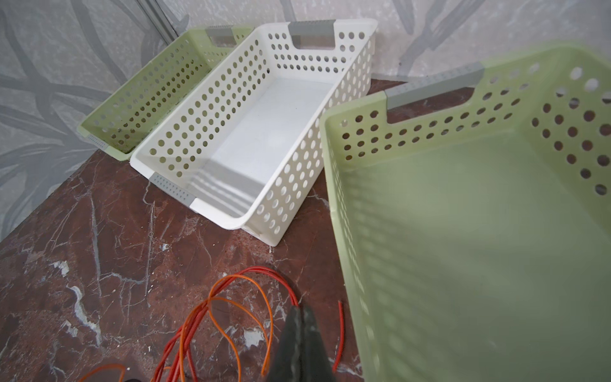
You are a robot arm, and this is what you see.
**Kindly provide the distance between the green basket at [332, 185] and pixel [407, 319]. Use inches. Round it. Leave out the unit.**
5

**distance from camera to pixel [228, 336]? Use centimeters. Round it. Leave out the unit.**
21

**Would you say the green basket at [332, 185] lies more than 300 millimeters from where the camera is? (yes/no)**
no

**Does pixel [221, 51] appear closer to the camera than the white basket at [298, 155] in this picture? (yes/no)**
no

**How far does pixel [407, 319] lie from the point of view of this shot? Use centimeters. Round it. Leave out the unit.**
18

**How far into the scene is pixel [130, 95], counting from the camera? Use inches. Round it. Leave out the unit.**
17

